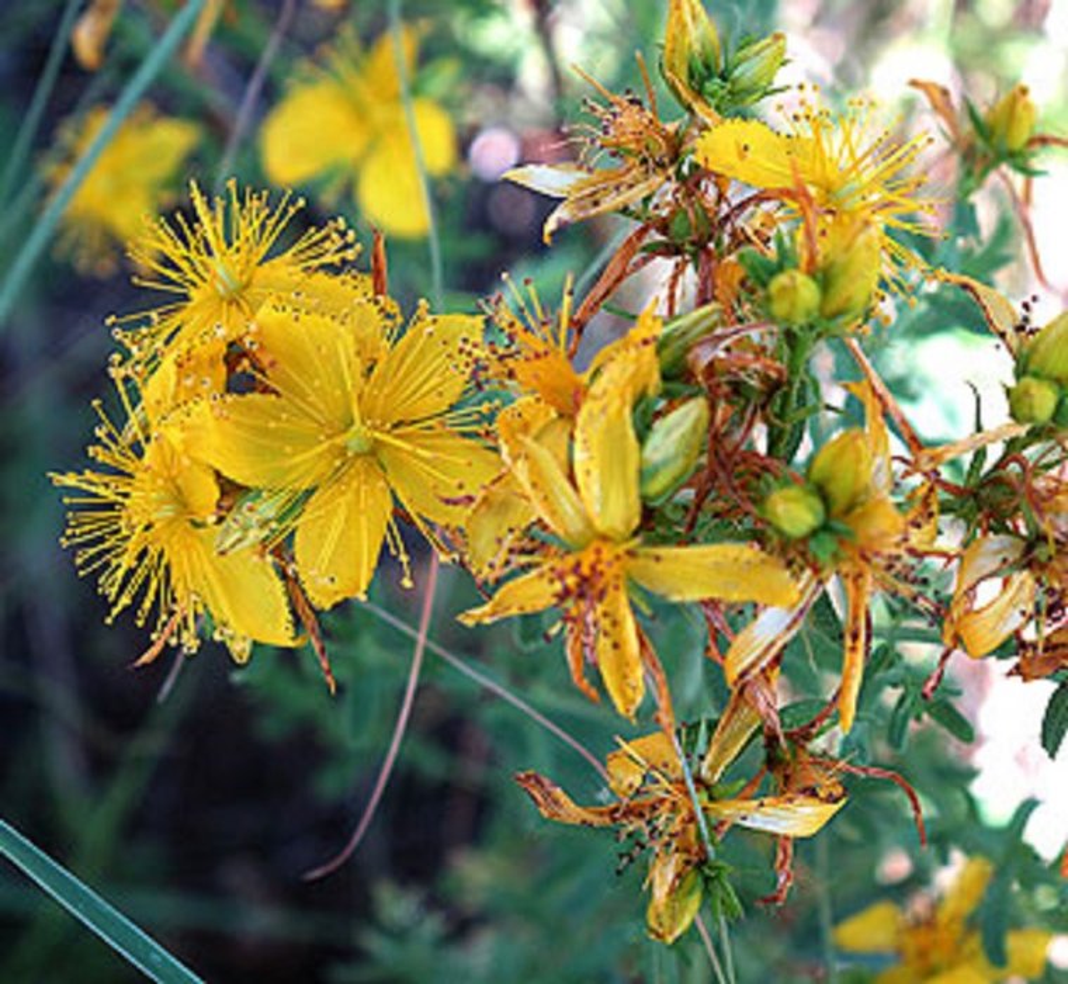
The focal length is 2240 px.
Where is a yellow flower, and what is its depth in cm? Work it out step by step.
Pixel: (616, 550)
Endpoints: (579, 409), (641, 699)
Size in pixels = √((641 - 579)² + (699 - 409)²) = 297 px
True size ≈ 2.3 cm
Depth = focal length × true size / size in pixels = 2240 × 2.3 / 297 = 17.3 cm
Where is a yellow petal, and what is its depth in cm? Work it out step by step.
Pixel: (713, 574)
Endpoints: (627, 565), (796, 584)
Size in pixels = √((796 - 627)² + (584 - 565)²) = 170 px
True size ≈ 1.3 cm
Depth = focal length × true size / size in pixels = 2240 × 1.3 / 170 = 17.1 cm
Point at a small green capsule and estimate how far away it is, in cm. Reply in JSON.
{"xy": [673, 450], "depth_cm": 16.7}
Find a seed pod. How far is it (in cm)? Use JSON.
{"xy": [842, 471], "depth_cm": 16.9}
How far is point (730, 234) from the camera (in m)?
0.183
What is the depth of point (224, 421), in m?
0.186
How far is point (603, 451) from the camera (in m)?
0.168
